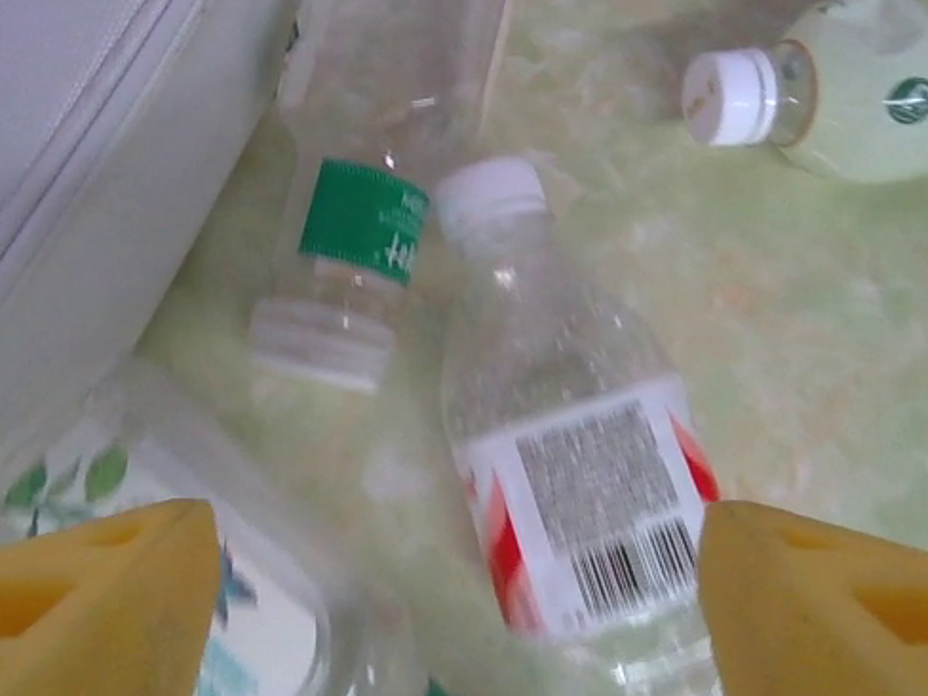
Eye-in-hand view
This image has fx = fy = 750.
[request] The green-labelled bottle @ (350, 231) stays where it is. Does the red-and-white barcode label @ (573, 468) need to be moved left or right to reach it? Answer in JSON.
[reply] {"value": "left"}
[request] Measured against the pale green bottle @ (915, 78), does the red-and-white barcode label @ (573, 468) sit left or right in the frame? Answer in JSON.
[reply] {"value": "left"}
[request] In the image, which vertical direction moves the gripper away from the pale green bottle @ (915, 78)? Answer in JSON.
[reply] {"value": "down"}
